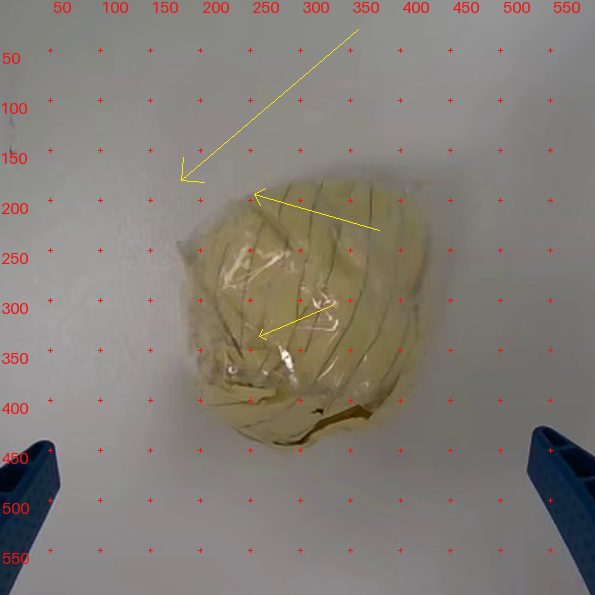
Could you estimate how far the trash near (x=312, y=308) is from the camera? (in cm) approx. 13.8 centimeters
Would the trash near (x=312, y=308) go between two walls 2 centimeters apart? no
